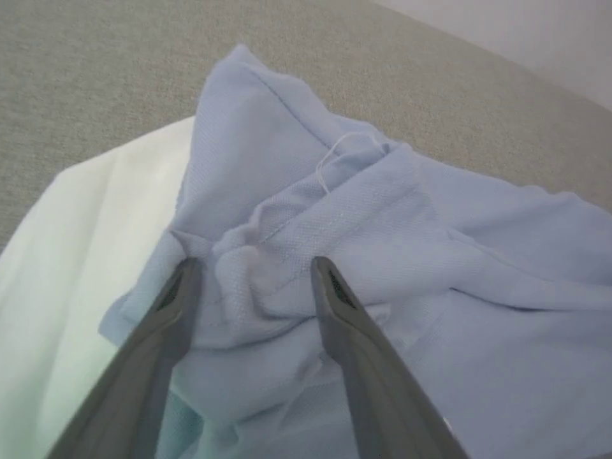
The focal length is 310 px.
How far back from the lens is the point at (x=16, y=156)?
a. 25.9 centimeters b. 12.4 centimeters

b

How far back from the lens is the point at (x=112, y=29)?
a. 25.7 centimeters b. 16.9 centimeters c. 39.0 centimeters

b

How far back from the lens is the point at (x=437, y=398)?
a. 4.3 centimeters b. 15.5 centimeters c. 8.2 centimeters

b

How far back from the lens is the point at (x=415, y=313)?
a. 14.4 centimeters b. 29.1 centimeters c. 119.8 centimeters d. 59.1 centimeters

a

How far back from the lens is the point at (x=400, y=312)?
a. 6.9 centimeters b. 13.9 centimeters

b

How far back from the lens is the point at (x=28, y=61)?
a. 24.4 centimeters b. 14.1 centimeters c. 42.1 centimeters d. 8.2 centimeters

b

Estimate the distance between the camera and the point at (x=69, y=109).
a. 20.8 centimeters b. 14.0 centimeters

b

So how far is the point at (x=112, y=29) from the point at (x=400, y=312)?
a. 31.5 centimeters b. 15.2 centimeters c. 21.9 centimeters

c

